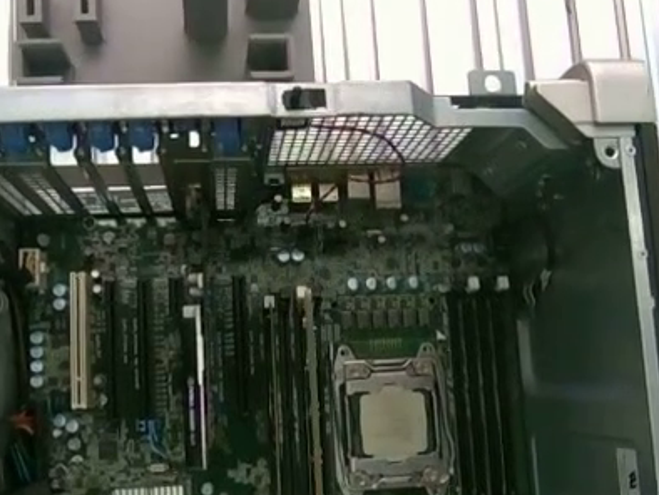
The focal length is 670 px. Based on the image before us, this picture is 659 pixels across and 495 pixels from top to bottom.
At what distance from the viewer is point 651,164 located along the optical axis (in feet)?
1.072

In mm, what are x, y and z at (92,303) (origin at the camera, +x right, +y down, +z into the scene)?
(-152, 36, 415)

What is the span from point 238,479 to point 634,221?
27.0 cm

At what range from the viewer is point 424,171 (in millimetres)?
444

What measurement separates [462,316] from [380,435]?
0.320ft

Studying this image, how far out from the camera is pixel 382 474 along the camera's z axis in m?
0.419

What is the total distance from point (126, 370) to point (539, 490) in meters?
0.278

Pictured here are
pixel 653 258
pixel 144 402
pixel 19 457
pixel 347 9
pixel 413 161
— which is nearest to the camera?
pixel 653 258

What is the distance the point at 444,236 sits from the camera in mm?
463

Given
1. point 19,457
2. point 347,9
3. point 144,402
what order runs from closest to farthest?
point 19,457, point 144,402, point 347,9

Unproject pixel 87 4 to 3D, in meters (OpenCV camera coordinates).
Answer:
(-0.166, -0.167, 0.457)

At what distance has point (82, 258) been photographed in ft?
1.384

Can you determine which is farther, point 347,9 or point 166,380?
point 347,9

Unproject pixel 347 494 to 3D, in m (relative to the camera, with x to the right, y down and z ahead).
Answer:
(0.011, 0.159, 0.417)

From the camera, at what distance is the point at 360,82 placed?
1.024 feet

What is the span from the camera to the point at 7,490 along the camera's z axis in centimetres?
32.3

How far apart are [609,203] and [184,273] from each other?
9.94 inches

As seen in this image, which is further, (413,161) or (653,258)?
(413,161)

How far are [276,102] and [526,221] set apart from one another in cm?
20.4

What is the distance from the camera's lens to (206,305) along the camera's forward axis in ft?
1.372

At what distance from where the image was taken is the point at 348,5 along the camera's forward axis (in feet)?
1.674

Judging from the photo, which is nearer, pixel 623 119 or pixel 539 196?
pixel 623 119

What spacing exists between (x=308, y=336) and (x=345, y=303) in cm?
3.5
